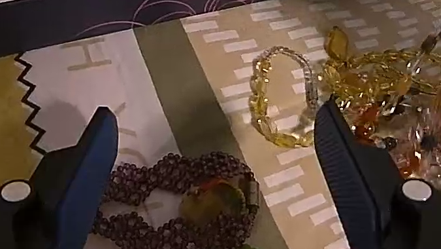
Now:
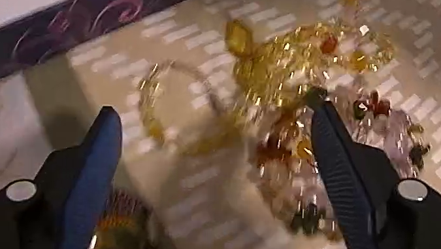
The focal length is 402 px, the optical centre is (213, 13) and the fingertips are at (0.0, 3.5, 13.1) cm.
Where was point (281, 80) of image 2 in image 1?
[367, 82]
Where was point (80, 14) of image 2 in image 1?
out of view
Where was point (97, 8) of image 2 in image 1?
out of view
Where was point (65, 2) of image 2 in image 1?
out of view
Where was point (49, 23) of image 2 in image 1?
out of view
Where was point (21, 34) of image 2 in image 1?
out of view
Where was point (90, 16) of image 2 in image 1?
out of view
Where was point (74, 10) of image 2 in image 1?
out of view
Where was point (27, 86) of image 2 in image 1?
[138, 44]
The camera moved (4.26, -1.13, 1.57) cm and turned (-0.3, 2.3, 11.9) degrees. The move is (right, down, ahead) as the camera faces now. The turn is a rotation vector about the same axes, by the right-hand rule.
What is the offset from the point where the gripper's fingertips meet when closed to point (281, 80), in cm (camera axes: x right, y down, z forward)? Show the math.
Match in image 1: (367, 82)
Lens distortion: too large to triangulate
Estimated depth ≈ 16.8 cm
Right of the camera = (x - centre x) · depth / focal length = (281 - 213) · 16.8 / 402 = 2.8 cm
Down from the camera = (y - centre y) · depth / focal length = (80 - 13) · 16.8 / 402 = 2.8 cm
Offset = (right, down, depth) - fingertips = (2.8, 2.8, 16.8) - (0.0, 3.5, 13.1) = (2.8, -0.7, 3.7) cm
Between the fingers? no
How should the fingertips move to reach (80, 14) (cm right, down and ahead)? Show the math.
Match in image 1: out of view, so can't triangulate
Estimated depth ≈ 15.4 cm
Right of the camera ≈ -5.3 cm
Down from the camera ≈ 0.0 cm
Offset = (right, down, depth) - fingertips = (-5.3, 0.0, 15.4) - (0.0, 3.5, 13.1) = (-5.3, -3.5, 2.3) cm
Between the fingers? no
